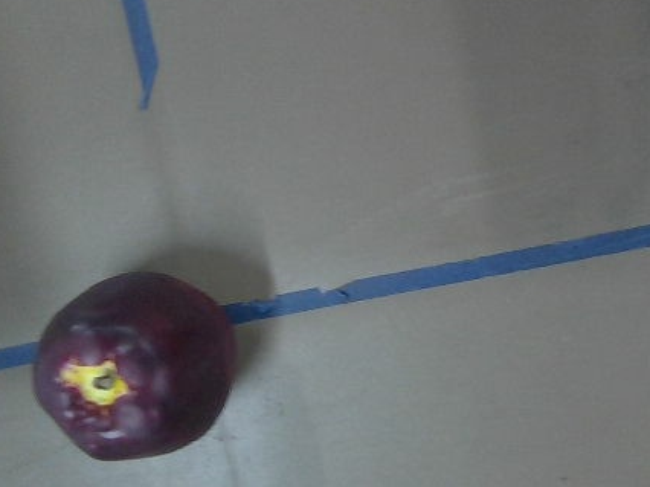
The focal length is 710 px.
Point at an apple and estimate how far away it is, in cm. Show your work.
Pixel: (136, 356)
Edge pixels: (68, 436), (207, 296)
Span in the image = √((207 - 68)² + (436 - 296)²) = 197 px
Actual span ≈ 7.6 cm
Distance from the camera = focal length × actual span / span in the image = 710 × 7.6 / 197 = 27.4 cm
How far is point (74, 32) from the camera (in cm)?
31.2
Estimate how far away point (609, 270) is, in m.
0.32
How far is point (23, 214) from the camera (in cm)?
32.6
